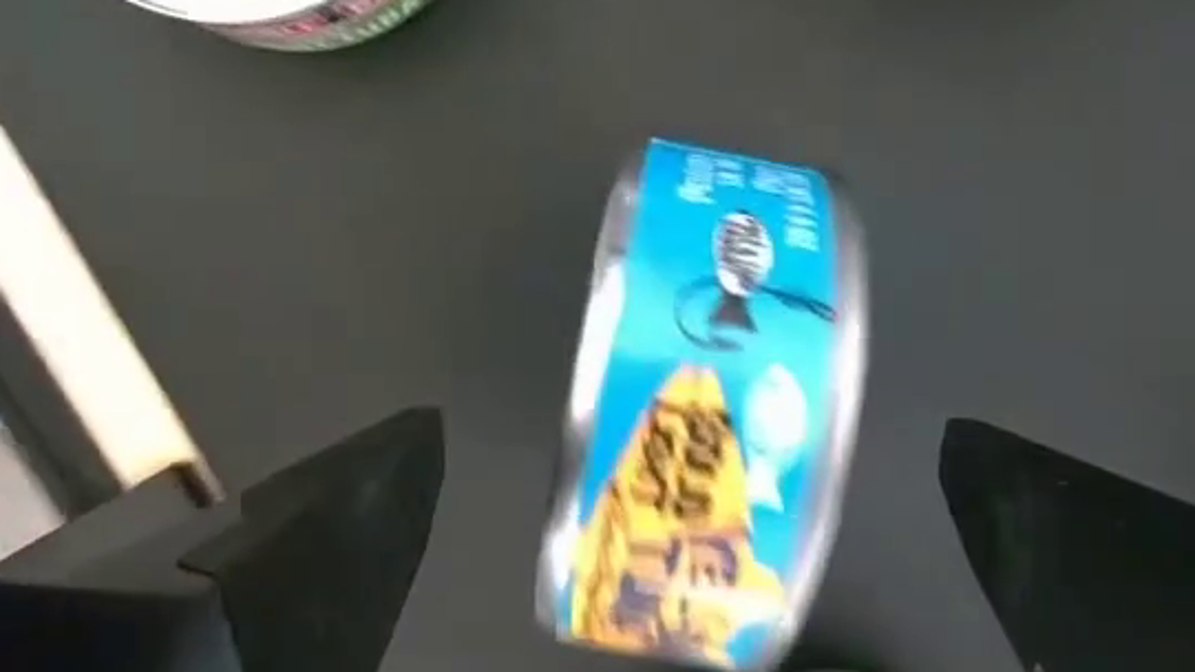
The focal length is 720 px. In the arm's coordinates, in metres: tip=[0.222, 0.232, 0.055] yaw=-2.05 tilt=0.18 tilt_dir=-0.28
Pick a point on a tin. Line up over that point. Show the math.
Tin: pixel (721, 354)
Spot straight below the gripper: (701, 436)
Offset right in the image: about 0.001 m
Offset up in the image: about 0.017 m
Image right, in the arm's axes = (cos(yaw), sin(yaw)) = (cos(-2.05), sin(-2.05)) = (-0.461, -0.887)
Image up, in the arm's axes = (-sin(yaw), cos(yaw)) = (0.887, -0.461)
Move = offset right * image right + offset up * image up = 0.001 * (-0.461, -0.887) + 0.017 * (0.887, -0.461) = (0.015, -0.009) m
Target = tip + move = (0.222, 0.232) + (0.015, -0.009) = (0.237, 0.223) m
Length of the move = sqrt(0.015^2 + (-0.009)^2) = 0.017 m
Lined up before the move (within 0.02 m)? 0.017 < 0.02, so yes
